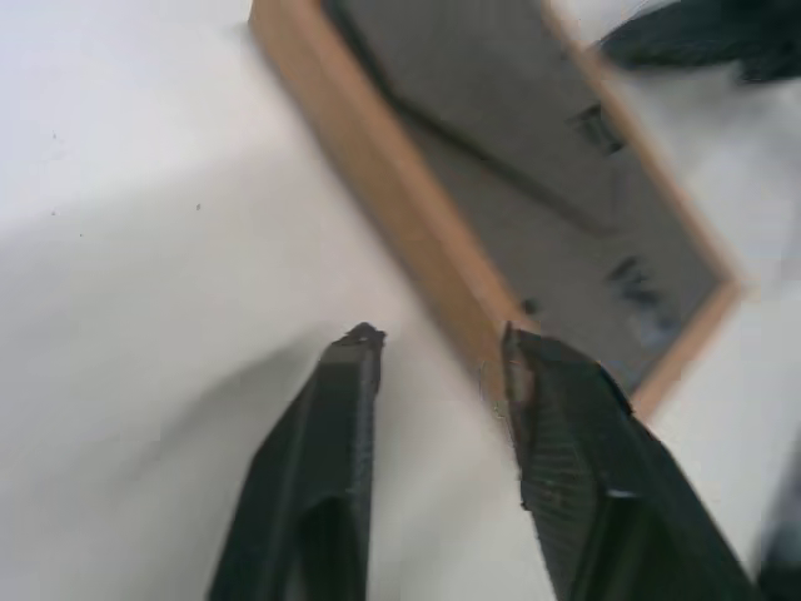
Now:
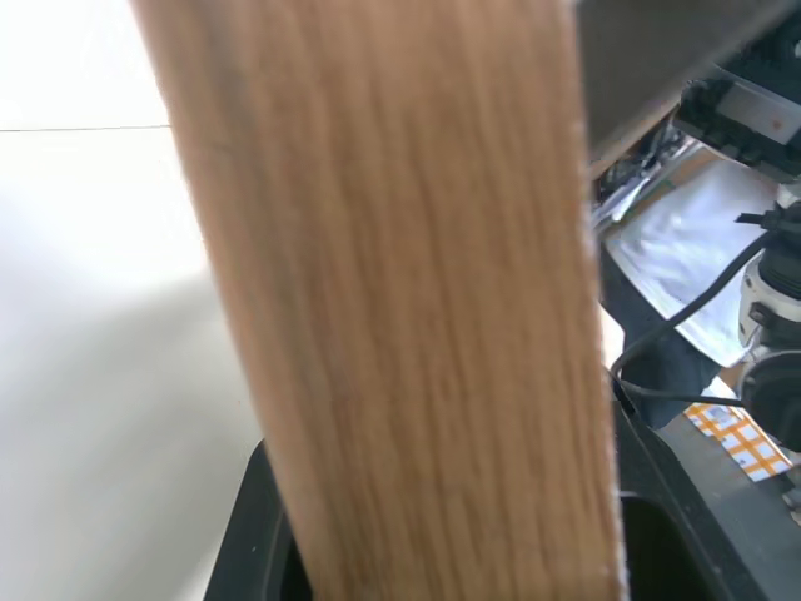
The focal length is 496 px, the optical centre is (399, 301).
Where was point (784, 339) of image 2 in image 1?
out of view
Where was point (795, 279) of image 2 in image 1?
out of view
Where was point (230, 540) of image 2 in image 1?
on the gripper
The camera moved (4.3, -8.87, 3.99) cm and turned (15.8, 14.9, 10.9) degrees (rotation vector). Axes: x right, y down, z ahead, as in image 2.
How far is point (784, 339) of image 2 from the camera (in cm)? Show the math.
Same point in image 1: out of view, so can't triangulate
Depth by eye ≈ 28.4 cm
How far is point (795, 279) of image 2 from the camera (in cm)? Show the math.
Same point in image 1: out of view, so can't triangulate
Depth by eye ≈ 25.6 cm
